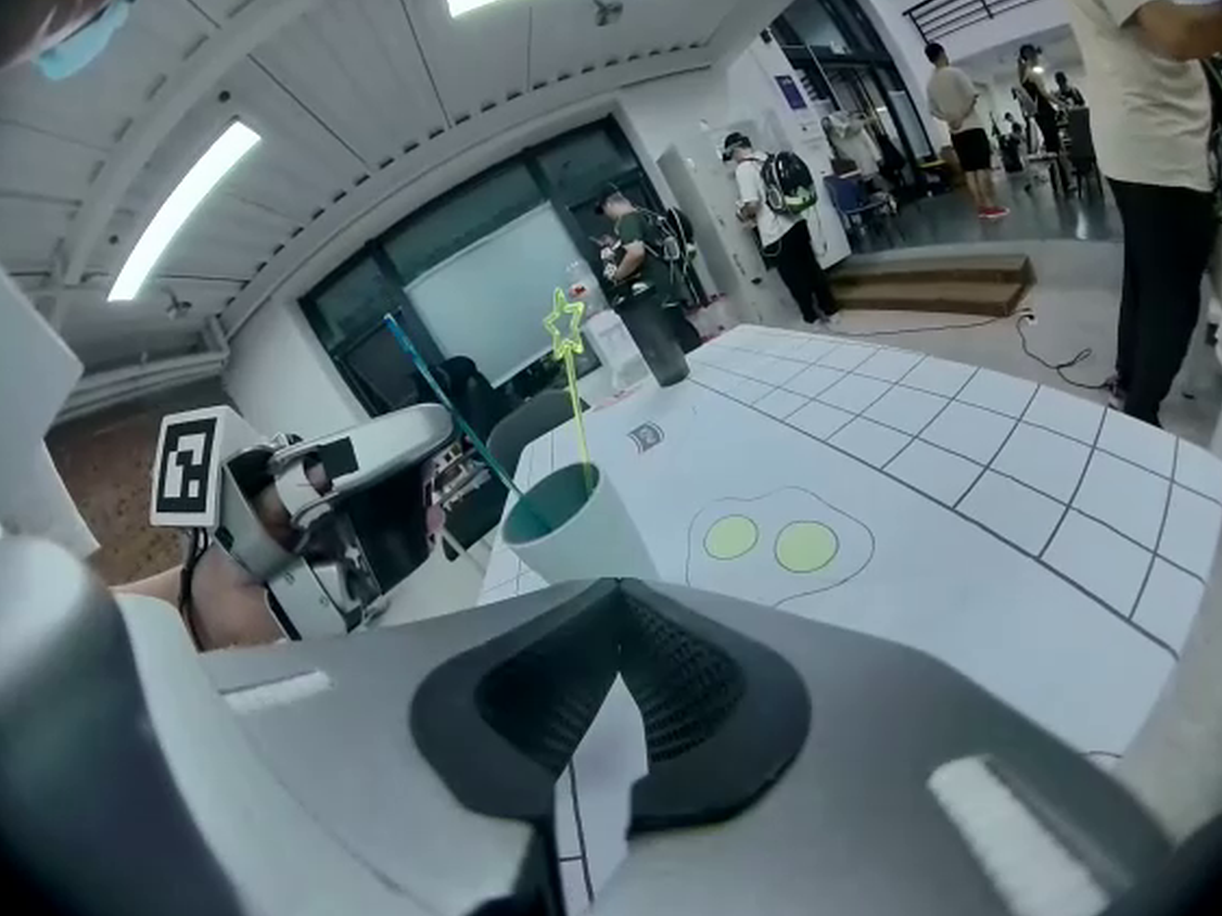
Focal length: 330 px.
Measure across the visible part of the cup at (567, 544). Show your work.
Physical size ≈ 6.8 cm
Endpoints: (528, 565), (628, 513)
Size in the image = √((628 - 528)² + (565 - 513)²) = 113 px
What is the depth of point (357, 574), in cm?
15.4
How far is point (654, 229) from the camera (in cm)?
217.9
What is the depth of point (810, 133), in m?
2.762
